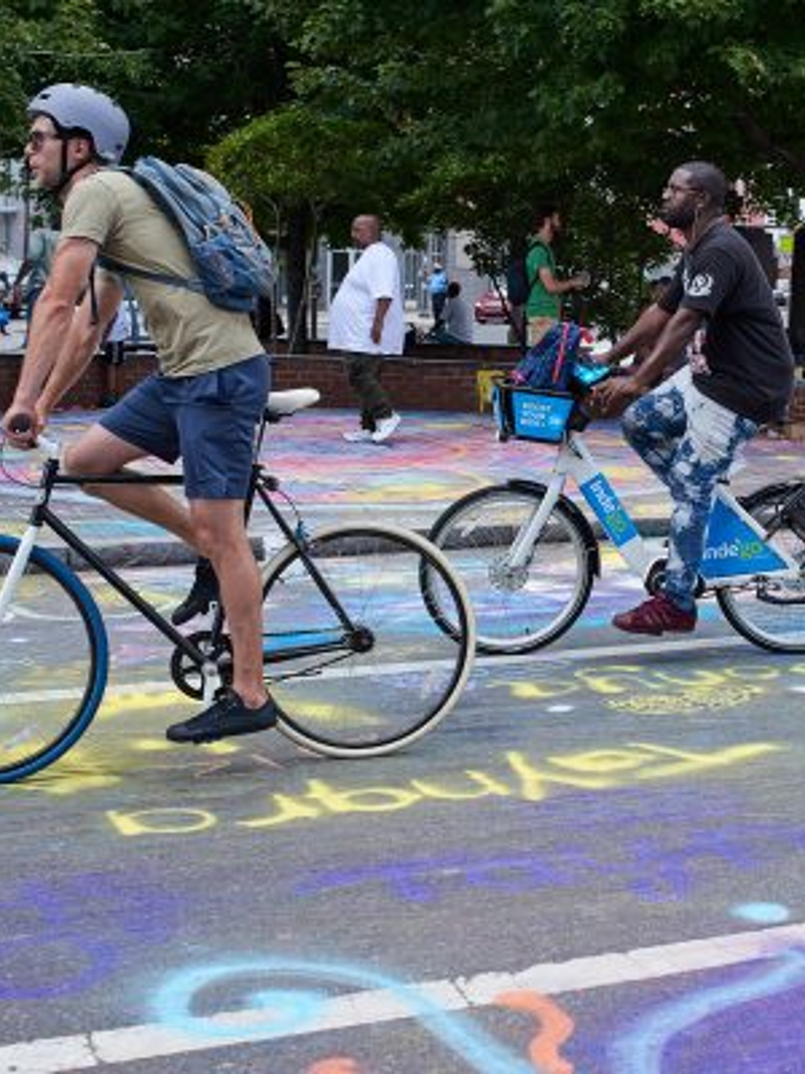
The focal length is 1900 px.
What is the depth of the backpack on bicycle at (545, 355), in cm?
693.8
